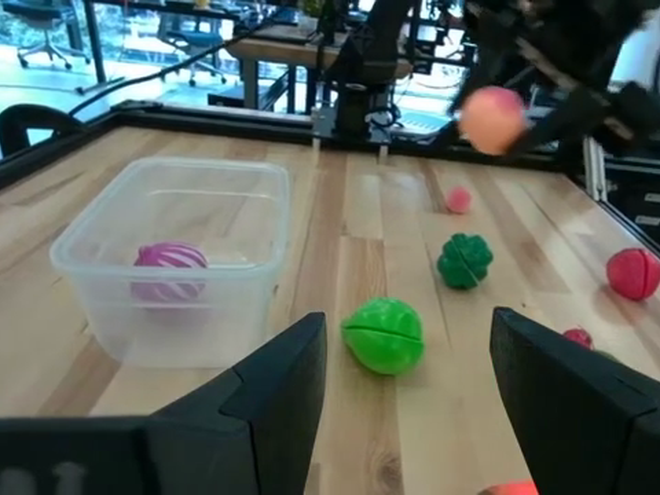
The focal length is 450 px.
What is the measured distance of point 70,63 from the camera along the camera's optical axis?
4064mm

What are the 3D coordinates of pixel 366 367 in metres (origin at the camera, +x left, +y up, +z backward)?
(-0.026, -0.083, -0.305)

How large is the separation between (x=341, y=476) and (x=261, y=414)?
0.659 feet

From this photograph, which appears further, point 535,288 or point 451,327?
point 535,288

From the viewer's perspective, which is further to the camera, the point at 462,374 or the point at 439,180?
the point at 439,180

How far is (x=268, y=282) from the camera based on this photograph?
0.852 feet

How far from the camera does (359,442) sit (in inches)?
10.03

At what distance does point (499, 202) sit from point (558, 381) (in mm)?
557

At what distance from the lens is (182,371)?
292 millimetres

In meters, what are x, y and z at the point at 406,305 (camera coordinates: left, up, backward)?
(-0.052, -0.040, -0.299)

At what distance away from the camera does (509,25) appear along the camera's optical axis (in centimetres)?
32.9

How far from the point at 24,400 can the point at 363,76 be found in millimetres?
563

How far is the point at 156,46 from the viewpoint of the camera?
3.881 metres

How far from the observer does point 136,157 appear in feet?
2.021

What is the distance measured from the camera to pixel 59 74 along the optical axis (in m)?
4.026

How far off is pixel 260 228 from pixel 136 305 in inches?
8.85

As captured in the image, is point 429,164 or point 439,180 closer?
point 439,180

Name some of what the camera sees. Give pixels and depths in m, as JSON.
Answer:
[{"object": "round red toy fruit", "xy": [633, 272], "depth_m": 0.393}, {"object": "dark green toy pepper", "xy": [464, 260], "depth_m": 0.378}]
